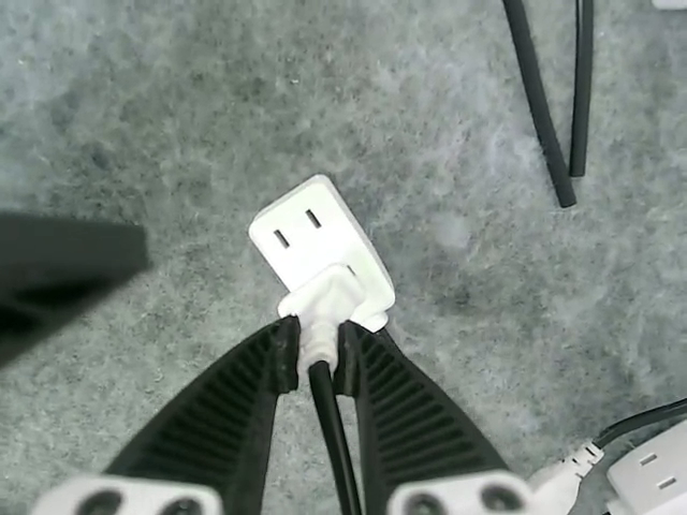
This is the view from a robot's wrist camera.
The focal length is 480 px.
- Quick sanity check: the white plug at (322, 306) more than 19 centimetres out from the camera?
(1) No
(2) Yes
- (1) No
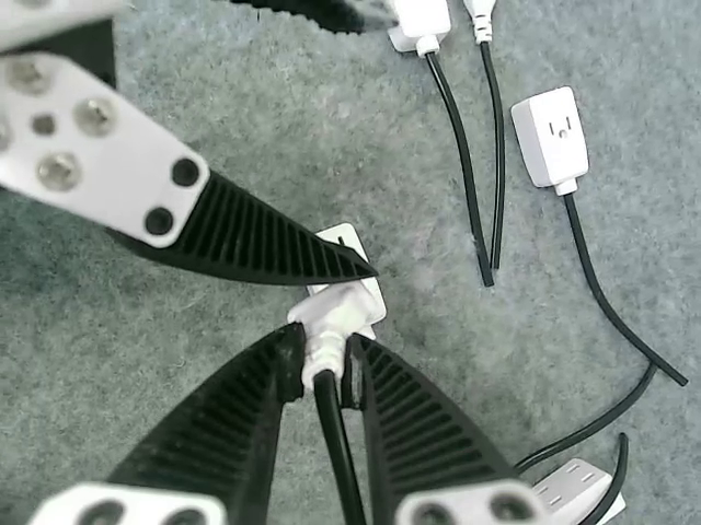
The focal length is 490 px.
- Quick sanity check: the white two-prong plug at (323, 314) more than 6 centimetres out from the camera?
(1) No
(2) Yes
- (2) Yes
